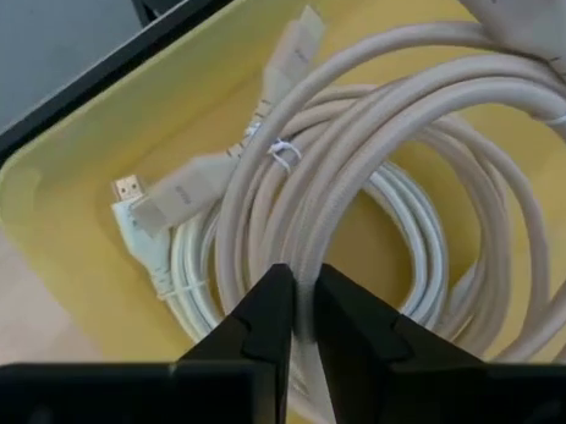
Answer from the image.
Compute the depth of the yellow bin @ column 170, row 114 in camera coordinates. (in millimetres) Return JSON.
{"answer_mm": 168}

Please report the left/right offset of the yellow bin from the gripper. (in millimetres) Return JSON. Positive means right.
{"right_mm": -49}

